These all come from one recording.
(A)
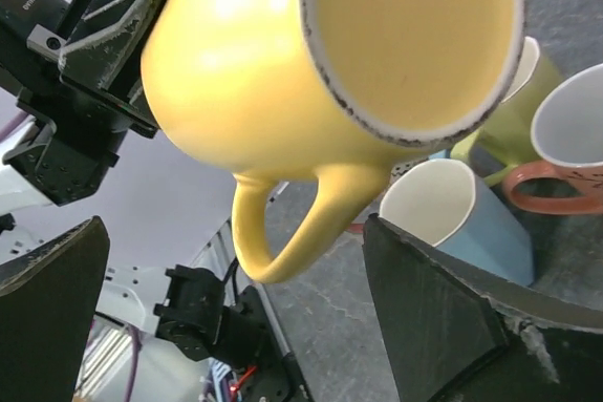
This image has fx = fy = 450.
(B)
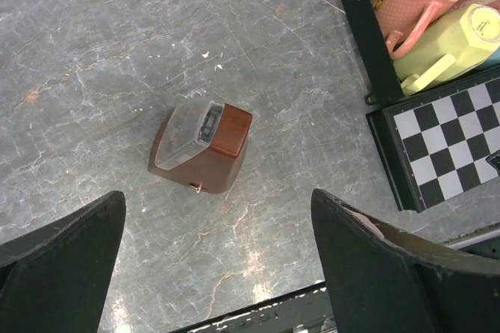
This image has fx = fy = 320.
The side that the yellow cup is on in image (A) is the right.
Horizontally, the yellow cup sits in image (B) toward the right.
